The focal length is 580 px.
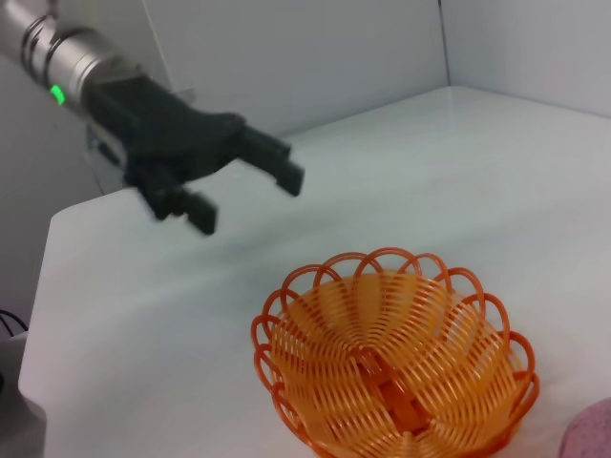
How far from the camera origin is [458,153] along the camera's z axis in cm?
61.1

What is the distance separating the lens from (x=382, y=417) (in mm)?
289

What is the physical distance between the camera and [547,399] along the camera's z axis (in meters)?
0.286

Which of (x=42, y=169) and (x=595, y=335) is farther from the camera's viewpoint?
(x=42, y=169)

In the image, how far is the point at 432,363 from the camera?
0.312 meters

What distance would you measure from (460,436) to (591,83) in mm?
483

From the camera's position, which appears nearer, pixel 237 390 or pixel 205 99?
pixel 237 390

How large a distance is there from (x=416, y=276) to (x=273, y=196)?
30.1 centimetres

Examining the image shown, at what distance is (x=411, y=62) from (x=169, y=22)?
0.347 meters

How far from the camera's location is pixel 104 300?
49.2 centimetres

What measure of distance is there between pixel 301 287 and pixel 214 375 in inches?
3.94

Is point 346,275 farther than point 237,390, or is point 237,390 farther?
point 346,275

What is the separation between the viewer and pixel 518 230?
1.436 feet

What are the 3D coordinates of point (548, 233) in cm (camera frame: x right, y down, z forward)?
(17.2, 0.2, 42.4)

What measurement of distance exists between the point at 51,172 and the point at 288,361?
37.76 inches

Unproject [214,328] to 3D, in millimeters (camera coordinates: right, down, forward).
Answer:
(-69, 70, 411)

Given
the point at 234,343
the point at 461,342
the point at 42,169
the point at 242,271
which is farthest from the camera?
the point at 42,169

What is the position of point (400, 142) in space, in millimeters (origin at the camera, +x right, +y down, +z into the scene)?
(105, -104, 684)

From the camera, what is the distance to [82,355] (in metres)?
0.421

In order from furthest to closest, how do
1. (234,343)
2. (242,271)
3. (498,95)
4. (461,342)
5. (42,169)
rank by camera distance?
(42,169)
(498,95)
(242,271)
(234,343)
(461,342)

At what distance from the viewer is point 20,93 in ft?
3.464

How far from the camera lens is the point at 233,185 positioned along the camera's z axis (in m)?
0.683

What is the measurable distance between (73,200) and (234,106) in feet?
1.701
